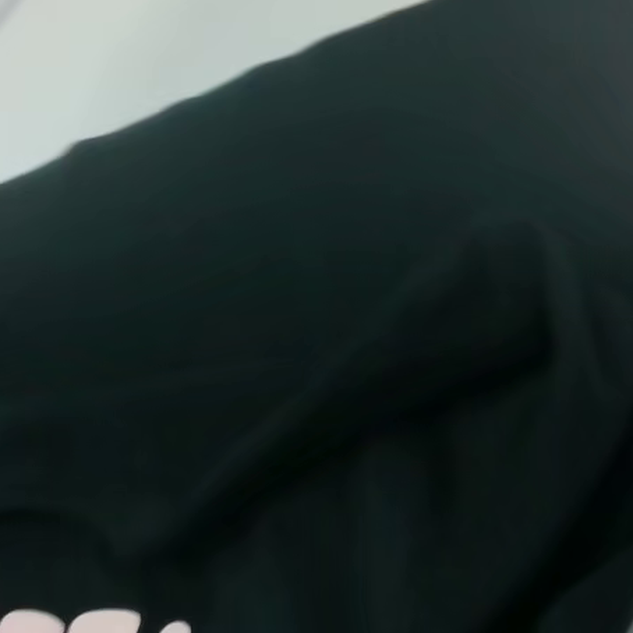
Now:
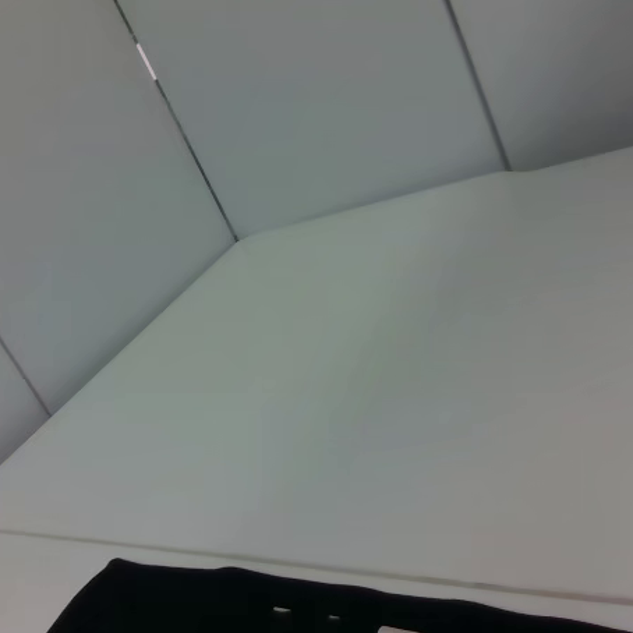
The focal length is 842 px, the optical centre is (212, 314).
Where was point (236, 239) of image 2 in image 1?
out of view
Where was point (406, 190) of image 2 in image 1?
out of view
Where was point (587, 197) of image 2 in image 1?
out of view
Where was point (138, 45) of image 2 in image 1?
out of view
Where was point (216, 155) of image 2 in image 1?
out of view
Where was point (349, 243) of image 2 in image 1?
out of view
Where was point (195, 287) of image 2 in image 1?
[32, 9]
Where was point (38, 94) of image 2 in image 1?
out of view
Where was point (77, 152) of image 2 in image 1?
out of view
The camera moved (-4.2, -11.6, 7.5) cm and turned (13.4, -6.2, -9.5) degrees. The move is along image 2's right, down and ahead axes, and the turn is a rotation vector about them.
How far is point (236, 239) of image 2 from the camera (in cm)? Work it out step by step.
Same point in image 1: out of view, so can't triangulate
Depth ~ 119.2 cm
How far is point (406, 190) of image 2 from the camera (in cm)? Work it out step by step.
Same point in image 1: out of view, so can't triangulate
Depth ~ 99.6 cm
